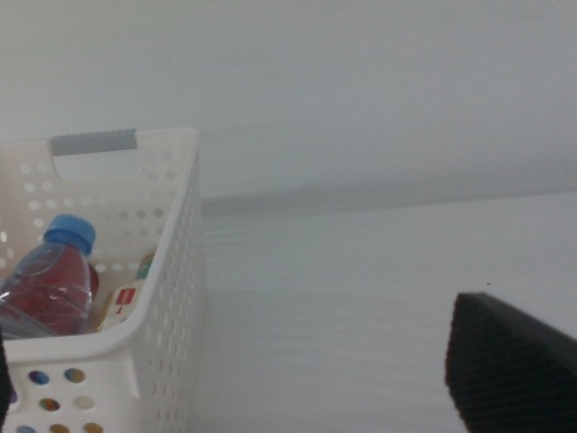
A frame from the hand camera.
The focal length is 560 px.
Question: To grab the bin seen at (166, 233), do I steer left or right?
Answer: Relative to the end effector, the bin seen at (166, 233) falls on the left.

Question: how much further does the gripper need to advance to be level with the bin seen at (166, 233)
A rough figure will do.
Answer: Looking down the gripper's axis, the fingertips are behind the bin seen at (166, 233) by 15 cm.

